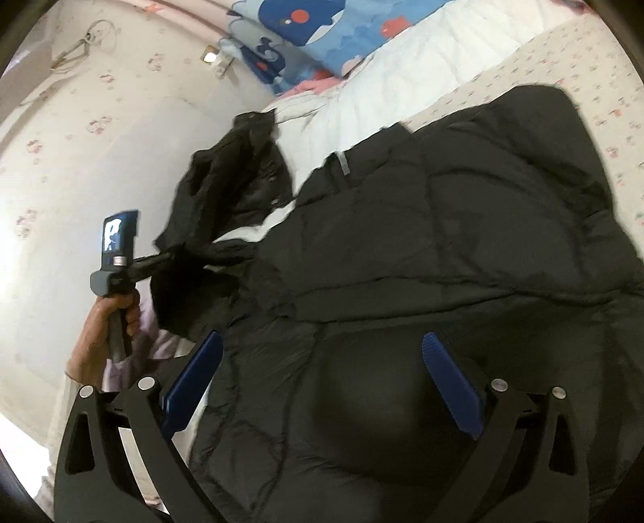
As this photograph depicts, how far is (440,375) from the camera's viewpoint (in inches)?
3.51

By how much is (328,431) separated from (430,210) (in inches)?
8.00

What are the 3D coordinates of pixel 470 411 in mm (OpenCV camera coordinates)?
(50, 50, 61)

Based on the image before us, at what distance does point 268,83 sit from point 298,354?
0.931m

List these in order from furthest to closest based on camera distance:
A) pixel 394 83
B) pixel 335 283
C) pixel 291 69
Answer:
pixel 291 69, pixel 394 83, pixel 335 283

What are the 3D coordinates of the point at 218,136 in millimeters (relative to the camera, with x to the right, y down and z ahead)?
(-506, -623, 1033)

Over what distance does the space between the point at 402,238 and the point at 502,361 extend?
140 mm

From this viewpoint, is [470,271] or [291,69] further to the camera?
[291,69]

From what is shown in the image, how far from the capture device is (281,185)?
59.6 cm

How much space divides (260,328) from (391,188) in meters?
0.240

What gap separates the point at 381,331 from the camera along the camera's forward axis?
183 millimetres

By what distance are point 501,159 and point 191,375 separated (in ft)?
0.847

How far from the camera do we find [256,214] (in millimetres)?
615

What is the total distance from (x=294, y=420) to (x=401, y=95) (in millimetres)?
528

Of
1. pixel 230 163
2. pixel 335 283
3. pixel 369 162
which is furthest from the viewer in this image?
pixel 230 163

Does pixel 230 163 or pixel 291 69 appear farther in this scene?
pixel 291 69

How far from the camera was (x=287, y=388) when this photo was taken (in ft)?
0.717

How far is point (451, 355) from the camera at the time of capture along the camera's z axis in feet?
0.281

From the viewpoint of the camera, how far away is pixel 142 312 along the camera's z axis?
408 mm

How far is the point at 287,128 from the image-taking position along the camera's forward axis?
641 mm

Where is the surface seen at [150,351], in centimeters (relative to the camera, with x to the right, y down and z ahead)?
(-34.1, 17.6, 38.5)

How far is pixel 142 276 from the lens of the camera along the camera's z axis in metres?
0.243

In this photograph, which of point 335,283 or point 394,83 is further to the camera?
point 394,83
